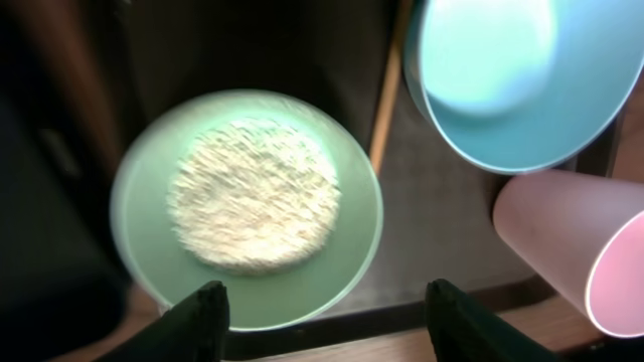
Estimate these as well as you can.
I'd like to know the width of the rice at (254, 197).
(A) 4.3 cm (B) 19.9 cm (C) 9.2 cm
(C) 9.2 cm
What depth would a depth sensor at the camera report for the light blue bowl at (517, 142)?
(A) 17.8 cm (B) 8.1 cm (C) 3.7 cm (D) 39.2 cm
(A) 17.8 cm
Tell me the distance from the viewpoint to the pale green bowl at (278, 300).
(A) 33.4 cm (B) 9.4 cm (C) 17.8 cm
(C) 17.8 cm
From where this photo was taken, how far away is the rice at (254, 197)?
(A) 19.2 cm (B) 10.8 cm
(A) 19.2 cm
